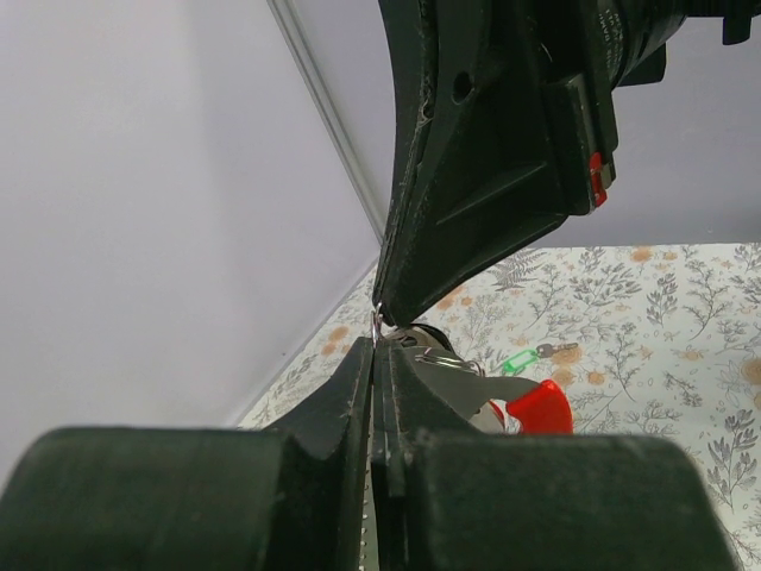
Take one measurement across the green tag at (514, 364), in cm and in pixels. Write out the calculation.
Real size ≈ 5.3 cm
Opposite edges: (504, 372), (535, 351)
Size in the image = √((535 - 504)² + (372 - 351)²) = 37 px
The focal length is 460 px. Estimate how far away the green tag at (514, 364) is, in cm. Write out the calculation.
Distance from the camera = focal length · real size / size in the image = 460 · 5.3 / 37 = 65.9 cm
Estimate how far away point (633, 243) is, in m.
0.768
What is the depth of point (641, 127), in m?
0.658
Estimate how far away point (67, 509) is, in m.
0.030
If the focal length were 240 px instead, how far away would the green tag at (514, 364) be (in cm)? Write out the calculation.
Distance from the camera = focal length · real size / size in the image = 240 · 5.3 / 37 = 34.4 cm
